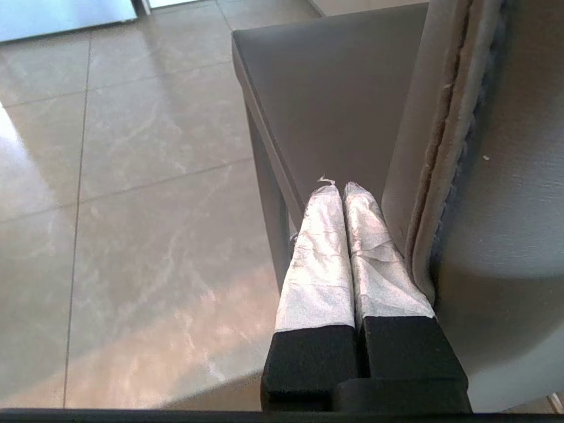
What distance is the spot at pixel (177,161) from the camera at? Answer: 117.1 cm
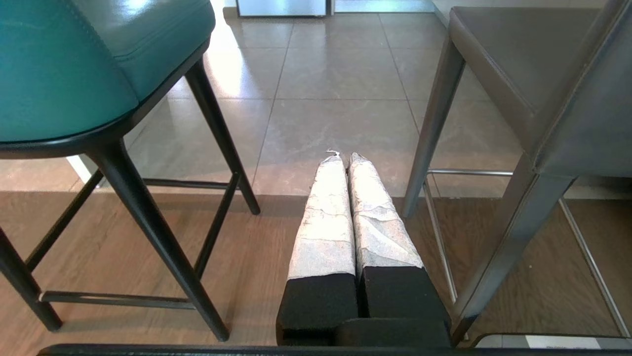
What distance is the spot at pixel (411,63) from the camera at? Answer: 164.1 cm
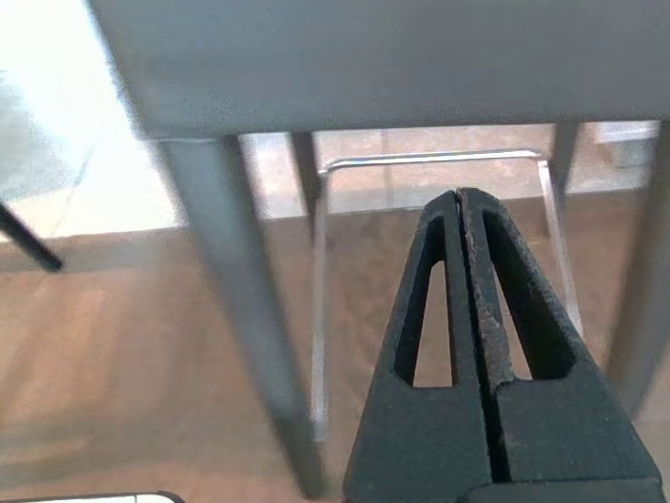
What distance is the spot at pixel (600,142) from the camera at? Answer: 104.5 cm
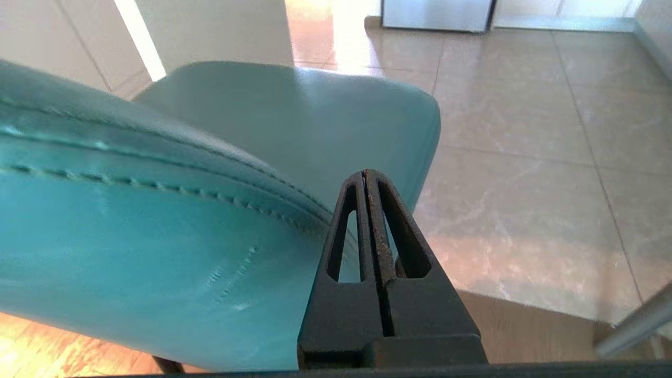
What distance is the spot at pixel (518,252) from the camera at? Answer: 93.3 cm
